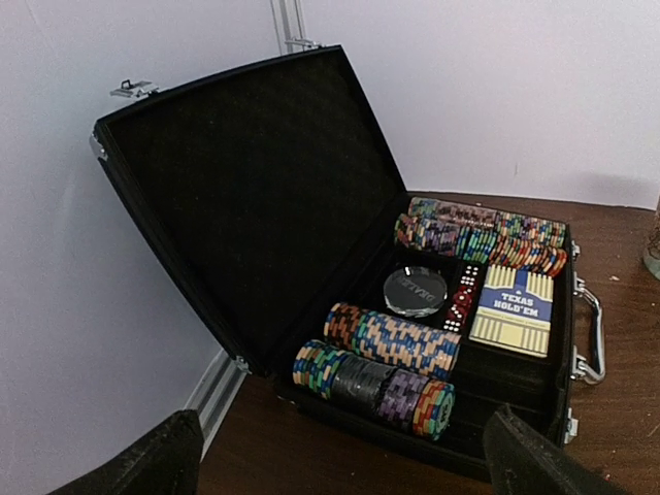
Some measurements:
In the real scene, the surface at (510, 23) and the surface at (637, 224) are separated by 0.330 metres, point to point.
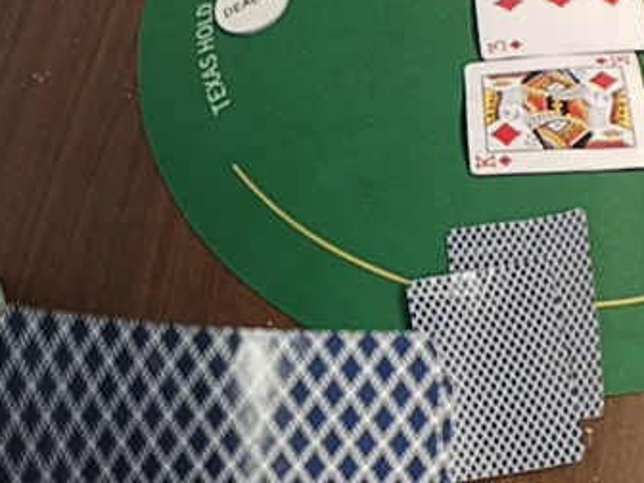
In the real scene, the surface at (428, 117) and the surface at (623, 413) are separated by 0.159 metres, point to point.
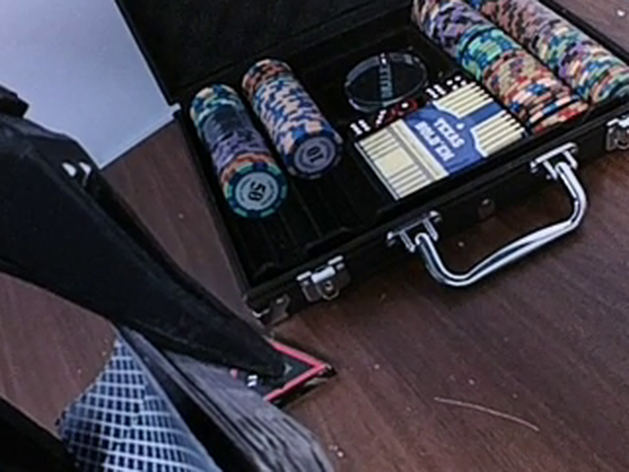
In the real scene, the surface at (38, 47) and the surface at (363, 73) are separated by 0.274 metres, point to point.
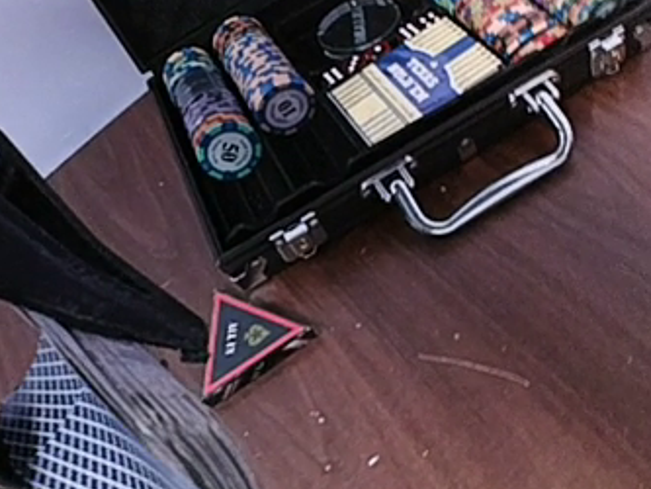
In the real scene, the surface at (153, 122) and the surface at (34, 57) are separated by 0.137 metres, point to point.
